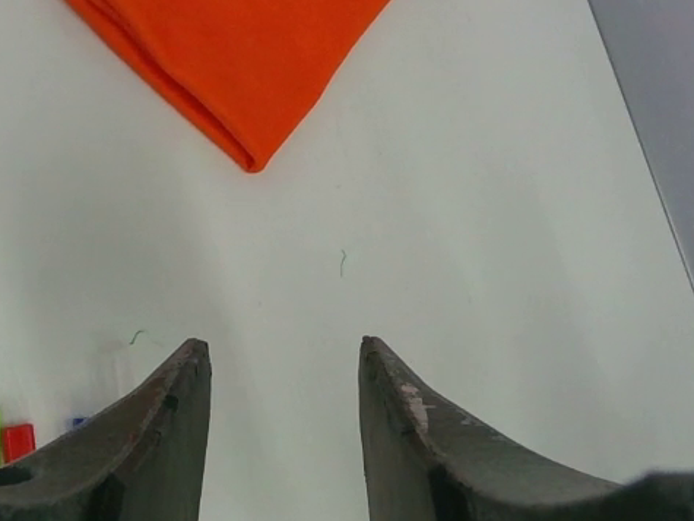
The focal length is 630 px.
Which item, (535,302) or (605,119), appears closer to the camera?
(535,302)

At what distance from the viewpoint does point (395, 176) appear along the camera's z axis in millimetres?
427

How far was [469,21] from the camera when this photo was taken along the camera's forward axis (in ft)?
1.648

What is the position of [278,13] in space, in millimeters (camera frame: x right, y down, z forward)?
(-42, -149, 380)

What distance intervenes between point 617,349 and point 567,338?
0.060m

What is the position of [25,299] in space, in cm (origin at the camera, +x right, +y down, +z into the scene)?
(-15.0, 1.8, 28.2)

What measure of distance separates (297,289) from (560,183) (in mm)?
267

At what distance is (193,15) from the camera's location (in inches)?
13.59

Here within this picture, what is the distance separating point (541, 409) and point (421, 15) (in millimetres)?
299

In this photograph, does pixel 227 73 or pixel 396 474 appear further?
pixel 227 73

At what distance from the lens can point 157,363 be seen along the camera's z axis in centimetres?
31.2

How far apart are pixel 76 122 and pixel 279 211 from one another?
12.2 centimetres

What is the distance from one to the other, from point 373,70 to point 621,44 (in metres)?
0.371

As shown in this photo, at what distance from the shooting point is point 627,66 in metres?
0.678

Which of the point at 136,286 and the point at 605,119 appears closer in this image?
the point at 136,286

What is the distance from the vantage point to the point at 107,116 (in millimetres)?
322

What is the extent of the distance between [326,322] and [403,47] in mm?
211

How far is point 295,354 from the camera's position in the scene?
1.174ft

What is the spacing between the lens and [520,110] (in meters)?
0.517

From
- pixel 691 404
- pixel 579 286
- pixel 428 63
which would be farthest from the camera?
pixel 691 404

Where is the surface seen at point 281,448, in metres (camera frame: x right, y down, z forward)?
(-0.037, 0.103, 0.341)

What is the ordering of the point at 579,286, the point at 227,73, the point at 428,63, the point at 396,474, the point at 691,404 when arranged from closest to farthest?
the point at 396,474 < the point at 227,73 < the point at 428,63 < the point at 579,286 < the point at 691,404

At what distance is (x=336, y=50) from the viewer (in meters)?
0.405
